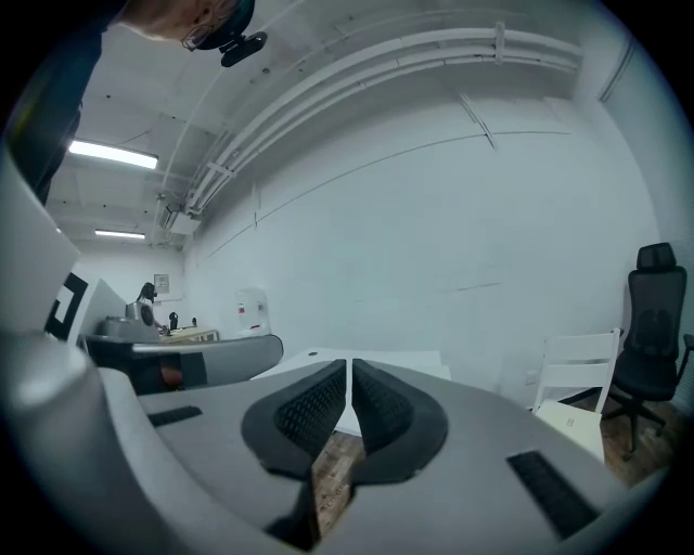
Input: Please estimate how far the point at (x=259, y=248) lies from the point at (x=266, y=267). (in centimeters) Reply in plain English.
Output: The actual distance between the point at (x=259, y=248) and the point at (x=266, y=267) is close to 25.5 cm.
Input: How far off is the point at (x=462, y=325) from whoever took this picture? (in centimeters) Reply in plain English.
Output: The camera depth at the point at (x=462, y=325) is 86.5 cm.
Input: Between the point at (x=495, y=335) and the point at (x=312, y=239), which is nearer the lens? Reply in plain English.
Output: Between the point at (x=495, y=335) and the point at (x=312, y=239), the nearer to the camera turns out to be the point at (x=495, y=335).
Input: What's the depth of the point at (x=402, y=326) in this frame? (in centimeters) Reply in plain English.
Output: Looking through the camera, the point at (x=402, y=326) is about 104.4 cm away.
